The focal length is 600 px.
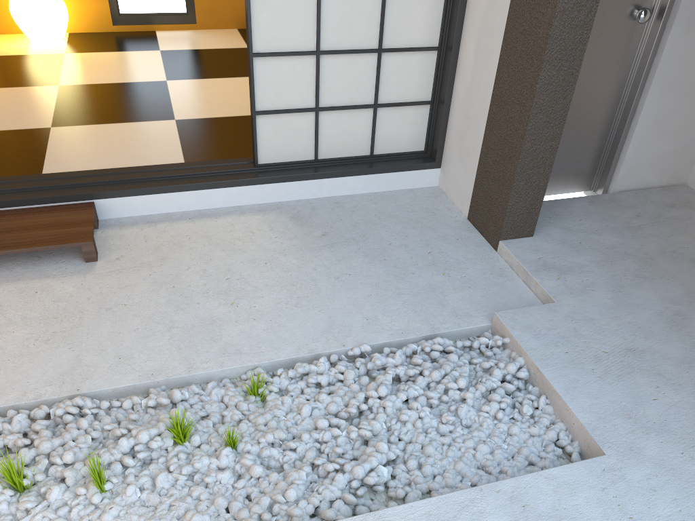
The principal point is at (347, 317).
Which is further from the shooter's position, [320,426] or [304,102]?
[304,102]

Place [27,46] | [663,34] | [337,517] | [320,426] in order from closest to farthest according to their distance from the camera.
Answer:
[337,517] → [320,426] → [663,34] → [27,46]

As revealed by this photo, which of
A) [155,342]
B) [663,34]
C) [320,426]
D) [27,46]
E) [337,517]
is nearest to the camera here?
[337,517]

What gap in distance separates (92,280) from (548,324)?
5.95ft

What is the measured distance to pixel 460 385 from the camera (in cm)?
205

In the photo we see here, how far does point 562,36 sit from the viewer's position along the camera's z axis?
2.20 meters

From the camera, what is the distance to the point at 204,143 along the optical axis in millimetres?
3222

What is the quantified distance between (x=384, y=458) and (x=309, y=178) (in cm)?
166

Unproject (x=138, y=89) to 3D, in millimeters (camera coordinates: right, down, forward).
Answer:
(-1327, -1445, 3809)

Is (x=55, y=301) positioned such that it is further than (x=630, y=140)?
No

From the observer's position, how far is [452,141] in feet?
9.92

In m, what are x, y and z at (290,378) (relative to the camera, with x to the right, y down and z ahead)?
(-0.20, 0.22, 2.11)

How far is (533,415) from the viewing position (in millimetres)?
2036

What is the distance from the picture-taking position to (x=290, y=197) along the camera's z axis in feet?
9.96

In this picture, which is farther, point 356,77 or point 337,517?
point 356,77

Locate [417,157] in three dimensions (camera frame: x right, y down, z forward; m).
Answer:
(0.37, -0.85, 3.20)

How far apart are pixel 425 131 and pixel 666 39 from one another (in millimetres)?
1153

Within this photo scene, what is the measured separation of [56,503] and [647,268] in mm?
2424

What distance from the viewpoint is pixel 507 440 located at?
6.30 ft

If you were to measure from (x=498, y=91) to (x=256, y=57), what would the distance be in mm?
1076

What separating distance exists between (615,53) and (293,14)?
4.90ft

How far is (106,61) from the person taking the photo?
422 centimetres

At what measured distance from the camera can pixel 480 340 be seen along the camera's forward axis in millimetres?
2263
